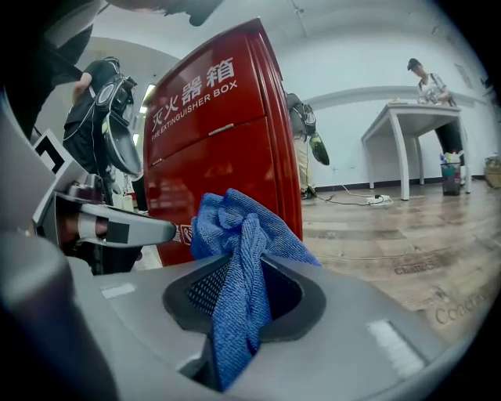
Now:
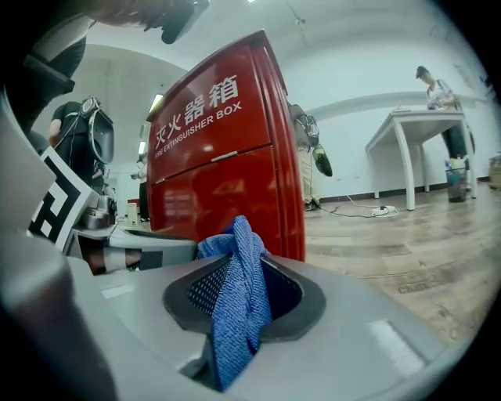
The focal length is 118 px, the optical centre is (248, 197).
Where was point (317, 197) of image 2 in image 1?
[313, 186]
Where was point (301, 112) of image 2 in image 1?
[298, 101]
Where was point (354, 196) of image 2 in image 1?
[349, 185]
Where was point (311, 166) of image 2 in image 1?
[307, 155]
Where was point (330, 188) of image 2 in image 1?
[326, 177]
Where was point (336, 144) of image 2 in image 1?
[332, 134]
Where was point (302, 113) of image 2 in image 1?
[298, 102]
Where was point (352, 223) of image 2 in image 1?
[347, 210]
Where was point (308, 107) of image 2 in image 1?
[305, 97]
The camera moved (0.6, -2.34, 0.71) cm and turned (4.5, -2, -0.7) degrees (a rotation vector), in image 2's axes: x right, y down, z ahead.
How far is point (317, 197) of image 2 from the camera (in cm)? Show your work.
In image 1: (313, 186)
Lens distortion: too large to triangulate
Depth ≈ 118.8 cm
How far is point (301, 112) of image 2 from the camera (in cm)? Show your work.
In image 1: (298, 101)
Lens distortion: too large to triangulate
Depth ≈ 117.9 cm
